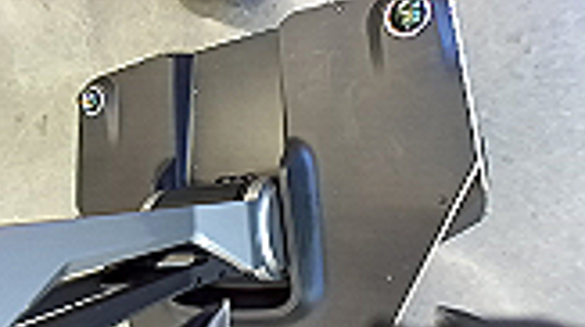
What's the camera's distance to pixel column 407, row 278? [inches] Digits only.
14.7
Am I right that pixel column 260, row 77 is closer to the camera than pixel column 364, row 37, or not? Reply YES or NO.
NO
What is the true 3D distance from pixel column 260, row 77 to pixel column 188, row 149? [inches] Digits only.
6.6
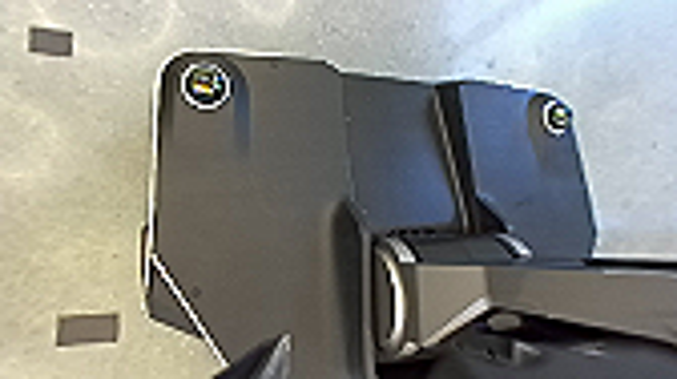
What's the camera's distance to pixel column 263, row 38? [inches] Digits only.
30.4
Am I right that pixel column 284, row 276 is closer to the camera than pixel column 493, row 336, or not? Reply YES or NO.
NO
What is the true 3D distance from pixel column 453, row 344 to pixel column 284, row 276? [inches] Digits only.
7.4
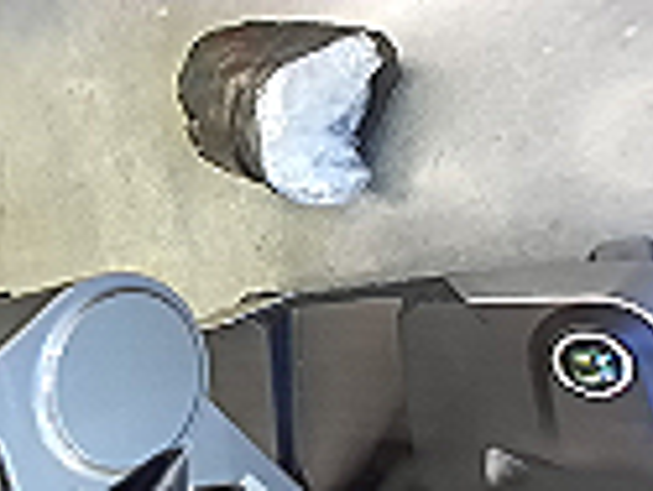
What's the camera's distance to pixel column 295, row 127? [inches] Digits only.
25.7
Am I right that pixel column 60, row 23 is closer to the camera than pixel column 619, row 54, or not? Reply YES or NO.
NO
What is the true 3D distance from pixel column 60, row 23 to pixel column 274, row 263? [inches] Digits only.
42.8
